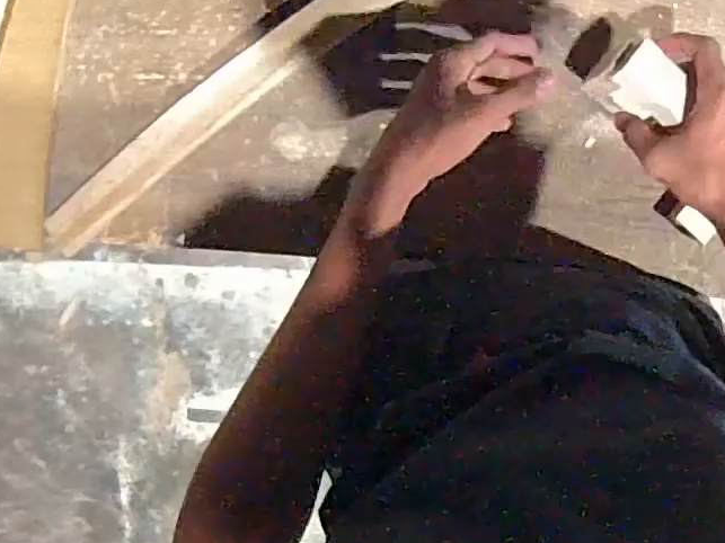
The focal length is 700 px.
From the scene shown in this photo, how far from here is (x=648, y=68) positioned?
1.472 ft

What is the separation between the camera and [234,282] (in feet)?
4.439

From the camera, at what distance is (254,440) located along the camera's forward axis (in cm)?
36.5

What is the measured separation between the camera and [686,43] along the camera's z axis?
1.483ft

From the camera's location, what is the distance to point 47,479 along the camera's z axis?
4.634 ft

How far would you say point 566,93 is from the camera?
562 mm

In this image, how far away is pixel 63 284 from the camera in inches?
50.01

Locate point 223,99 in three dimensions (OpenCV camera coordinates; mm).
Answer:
(-116, -141, 556)

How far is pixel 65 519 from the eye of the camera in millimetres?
1423

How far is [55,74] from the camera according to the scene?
55.5 cm
